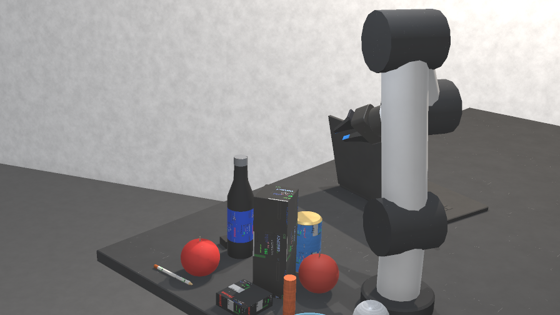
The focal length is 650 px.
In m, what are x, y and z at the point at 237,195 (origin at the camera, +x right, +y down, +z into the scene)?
(-0.092, 0.082, 1.398)

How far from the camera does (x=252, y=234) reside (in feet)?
4.723

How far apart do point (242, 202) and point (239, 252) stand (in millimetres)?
122

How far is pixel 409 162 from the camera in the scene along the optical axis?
115.3 cm

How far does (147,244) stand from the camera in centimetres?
150.1

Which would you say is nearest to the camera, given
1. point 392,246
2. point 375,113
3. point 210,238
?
point 392,246

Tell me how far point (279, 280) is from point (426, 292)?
11.33 inches

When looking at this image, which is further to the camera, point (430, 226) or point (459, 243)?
point (459, 243)

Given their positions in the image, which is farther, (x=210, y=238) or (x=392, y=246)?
(x=210, y=238)

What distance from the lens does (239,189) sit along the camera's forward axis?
139.7cm

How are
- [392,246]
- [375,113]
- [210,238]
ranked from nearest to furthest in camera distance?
[392,246], [375,113], [210,238]

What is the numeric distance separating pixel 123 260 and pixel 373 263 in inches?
21.72

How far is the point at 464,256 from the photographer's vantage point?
4.850 ft

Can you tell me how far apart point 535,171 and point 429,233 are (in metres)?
1.004

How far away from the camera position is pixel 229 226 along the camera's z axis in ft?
4.691

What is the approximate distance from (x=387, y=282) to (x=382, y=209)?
6.04 inches

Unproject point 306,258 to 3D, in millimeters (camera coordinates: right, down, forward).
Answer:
(54, 204, 1307)

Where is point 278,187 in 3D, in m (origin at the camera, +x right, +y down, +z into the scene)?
(-0.003, 0.059, 1.285)

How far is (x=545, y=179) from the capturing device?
1.965 metres

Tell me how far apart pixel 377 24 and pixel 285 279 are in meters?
0.486

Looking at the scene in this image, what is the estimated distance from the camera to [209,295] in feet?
4.253

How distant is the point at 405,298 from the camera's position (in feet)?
4.018
